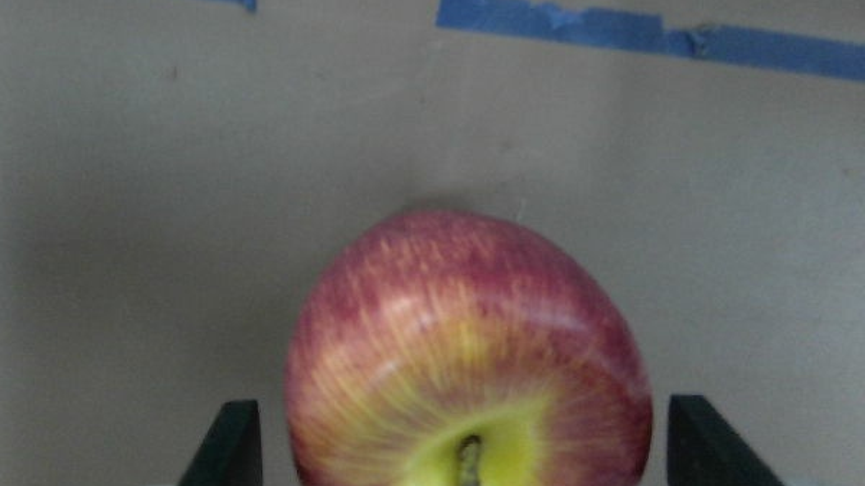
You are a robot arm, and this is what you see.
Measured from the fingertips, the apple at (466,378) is 4.3 cm away.
